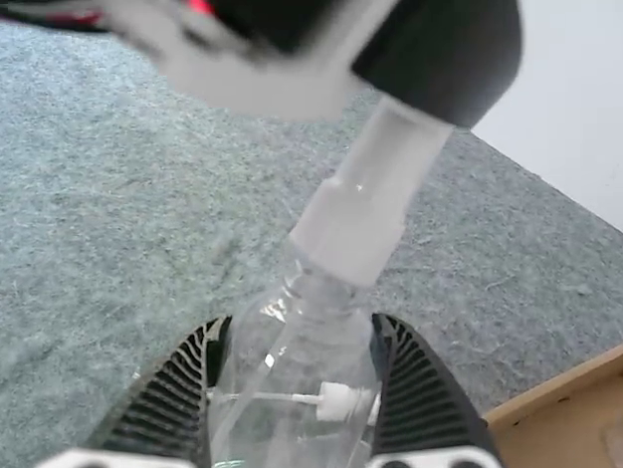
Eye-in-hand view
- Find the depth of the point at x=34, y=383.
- 227 mm
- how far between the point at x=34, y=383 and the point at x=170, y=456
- 190 mm
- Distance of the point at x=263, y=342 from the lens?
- 122 mm
